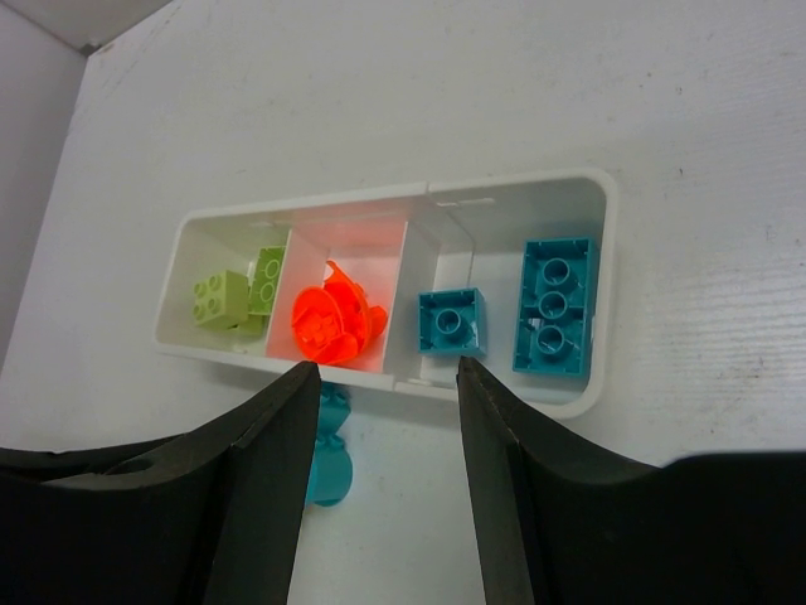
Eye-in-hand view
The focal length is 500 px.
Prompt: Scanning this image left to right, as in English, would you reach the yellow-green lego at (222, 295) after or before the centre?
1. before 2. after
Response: 1.

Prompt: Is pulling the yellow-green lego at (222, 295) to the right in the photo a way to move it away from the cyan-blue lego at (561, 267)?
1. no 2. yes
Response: 1.

